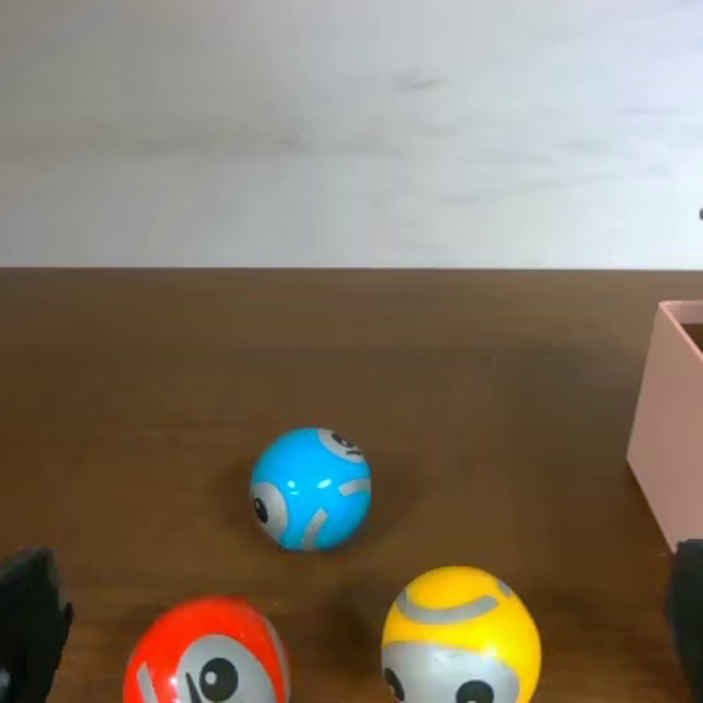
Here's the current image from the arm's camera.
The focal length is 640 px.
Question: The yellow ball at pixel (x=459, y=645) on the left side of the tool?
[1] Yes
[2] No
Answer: [2]

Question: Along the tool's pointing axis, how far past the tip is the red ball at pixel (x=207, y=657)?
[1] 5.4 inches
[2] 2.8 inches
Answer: [2]

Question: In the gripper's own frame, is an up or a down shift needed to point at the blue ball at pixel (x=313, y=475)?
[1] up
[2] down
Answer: [2]

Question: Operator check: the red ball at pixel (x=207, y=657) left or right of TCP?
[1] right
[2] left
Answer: [2]

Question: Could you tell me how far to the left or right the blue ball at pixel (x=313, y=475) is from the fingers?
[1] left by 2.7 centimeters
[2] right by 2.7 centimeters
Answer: [1]

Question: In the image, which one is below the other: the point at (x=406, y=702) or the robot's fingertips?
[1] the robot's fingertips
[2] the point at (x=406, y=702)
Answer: [2]

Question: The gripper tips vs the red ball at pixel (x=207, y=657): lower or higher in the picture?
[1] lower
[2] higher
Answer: [2]

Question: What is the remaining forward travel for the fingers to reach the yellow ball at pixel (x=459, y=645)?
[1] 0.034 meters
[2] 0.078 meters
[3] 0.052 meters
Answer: [2]

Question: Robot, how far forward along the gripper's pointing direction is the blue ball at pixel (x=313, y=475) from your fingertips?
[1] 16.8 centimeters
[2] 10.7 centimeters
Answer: [1]

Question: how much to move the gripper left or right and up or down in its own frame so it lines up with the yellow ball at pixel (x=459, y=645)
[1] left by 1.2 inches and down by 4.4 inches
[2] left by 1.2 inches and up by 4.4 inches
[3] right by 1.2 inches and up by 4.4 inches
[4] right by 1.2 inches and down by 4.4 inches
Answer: [4]

